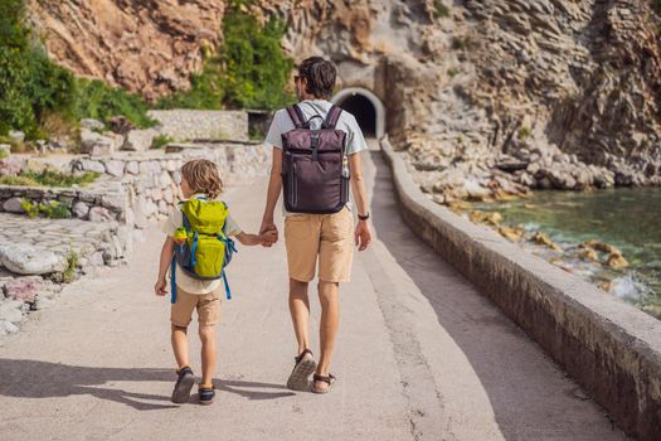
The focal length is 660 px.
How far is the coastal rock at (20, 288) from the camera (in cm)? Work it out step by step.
Endpoints: (2, 289), (38, 289)
Actual size: about 31.1 cm
Apparent size = 38 - 2 = 36 px
Distance = focal length * actual size / apparent size = 660 * 31.1 / 36 = 570.2 cm
